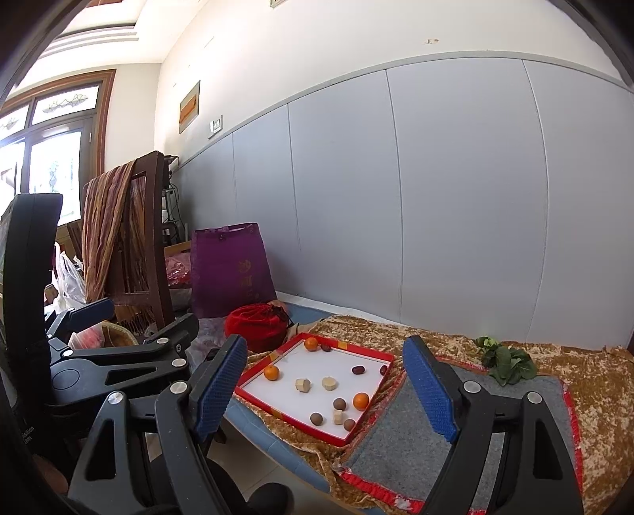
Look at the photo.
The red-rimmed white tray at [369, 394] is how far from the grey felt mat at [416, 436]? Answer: 13.8 cm
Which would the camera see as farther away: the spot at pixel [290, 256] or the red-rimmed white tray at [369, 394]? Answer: the spot at pixel [290, 256]
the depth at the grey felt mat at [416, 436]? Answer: 32.6 cm
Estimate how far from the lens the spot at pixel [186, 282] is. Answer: 78.3 cm
